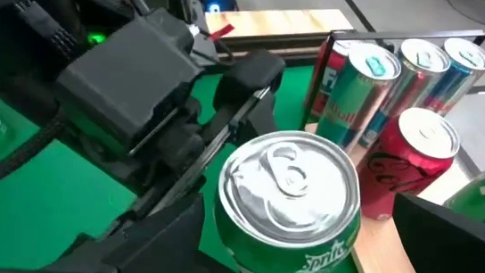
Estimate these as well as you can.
What's the actual width across the green Sprite can at pixel 286,202? Answer in cm. Roughly is fine. -> 7
